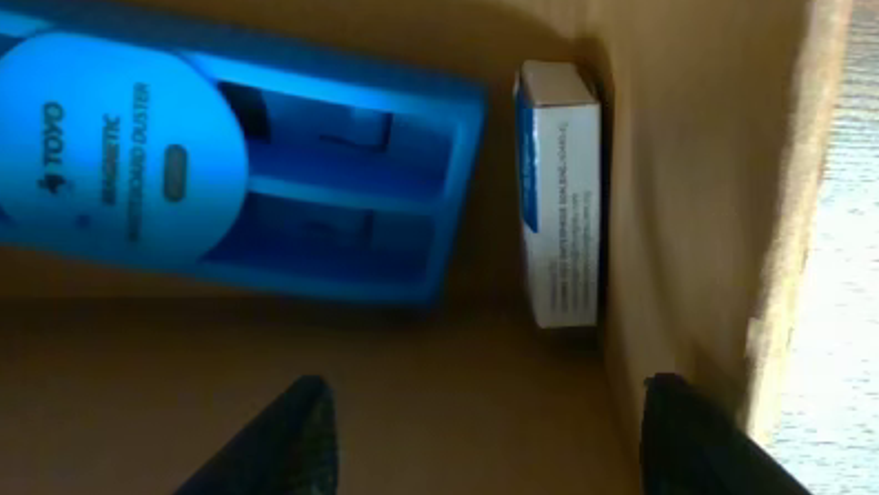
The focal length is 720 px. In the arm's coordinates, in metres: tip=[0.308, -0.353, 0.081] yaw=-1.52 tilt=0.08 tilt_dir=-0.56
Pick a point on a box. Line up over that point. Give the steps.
Box: pixel (558, 107)
Where the gripper would land: (480, 182)
Gap right in the picture ≈ 0.015 m
Gap up in the picture ≈ 0.022 m
Picture right, in the arm's axes = (cos(yaw), sin(yaw)) = (cos(-1.52), sin(-1.52)) = (0.051, -0.999)
Picture up, in the arm's axes = (-sin(yaw), cos(yaw)) = (0.999, 0.051)
Move = gap right × picture right + gap up × picture up = 0.015 × (0.051, -0.999) + 0.022 × (0.999, 0.051) = (0.023, -0.014) m
Goal = tip + move = (0.308, -0.353) + (0.023, -0.014) = (0.331, -0.367) m
Distance to move = √(0.023² + (-0.014)²) = 0.027 m
Already lined up (within 0.02 m)? 0.027 ≥ 0.02, so no
